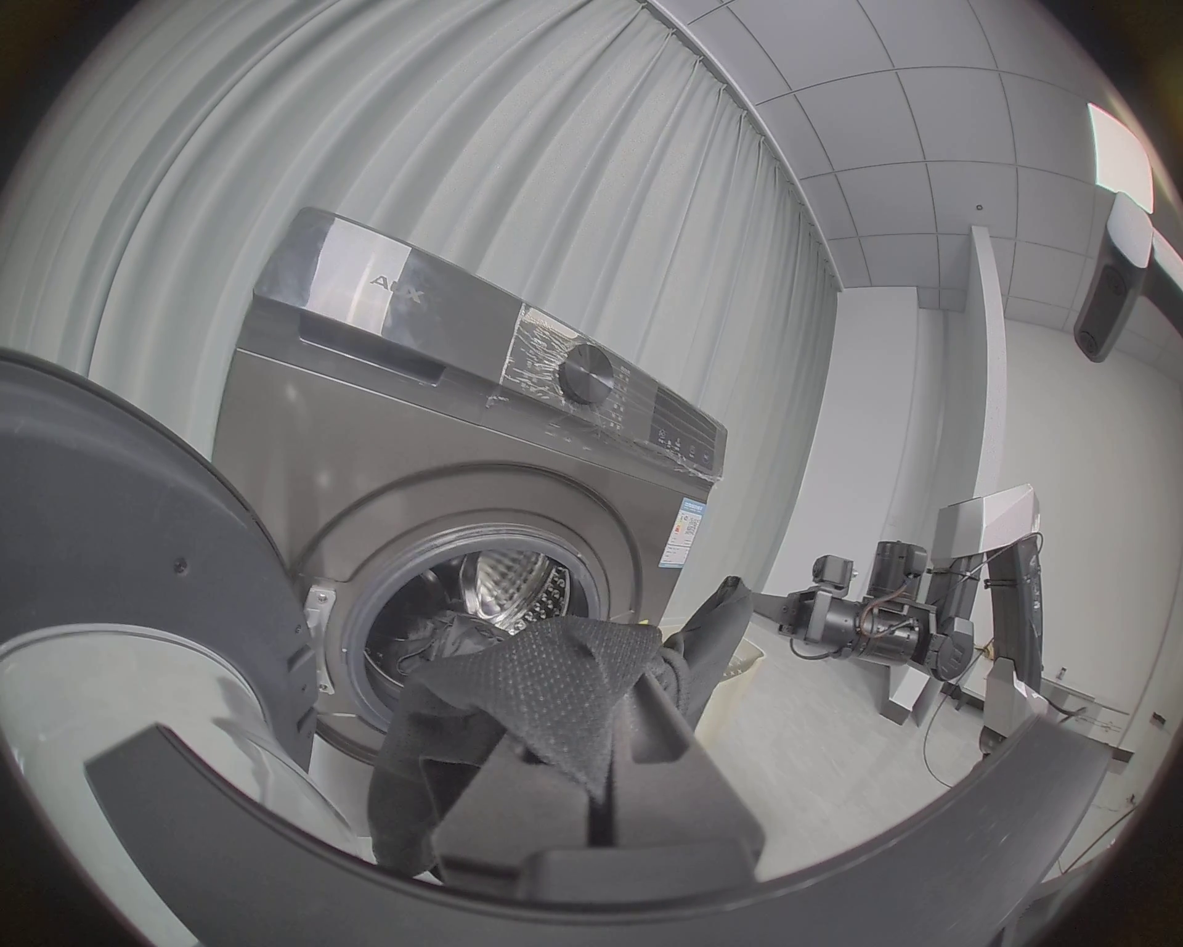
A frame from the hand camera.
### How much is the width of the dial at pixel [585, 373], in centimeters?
5.9

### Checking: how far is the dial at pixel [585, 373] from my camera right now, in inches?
12.1

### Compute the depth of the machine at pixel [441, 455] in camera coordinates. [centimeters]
26.3

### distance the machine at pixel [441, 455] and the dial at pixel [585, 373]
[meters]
0.156

